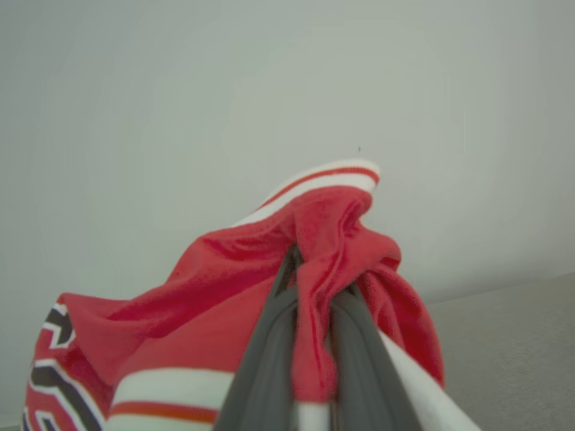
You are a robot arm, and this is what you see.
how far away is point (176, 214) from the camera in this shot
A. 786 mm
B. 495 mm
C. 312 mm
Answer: B. 495 mm
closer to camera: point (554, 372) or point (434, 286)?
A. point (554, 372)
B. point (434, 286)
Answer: A. point (554, 372)
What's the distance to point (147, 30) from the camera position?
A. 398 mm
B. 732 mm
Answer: A. 398 mm
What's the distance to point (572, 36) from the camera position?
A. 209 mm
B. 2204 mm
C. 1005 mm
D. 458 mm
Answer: D. 458 mm
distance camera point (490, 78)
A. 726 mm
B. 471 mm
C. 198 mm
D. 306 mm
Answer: B. 471 mm
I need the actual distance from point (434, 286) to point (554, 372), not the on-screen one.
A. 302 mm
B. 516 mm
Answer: A. 302 mm
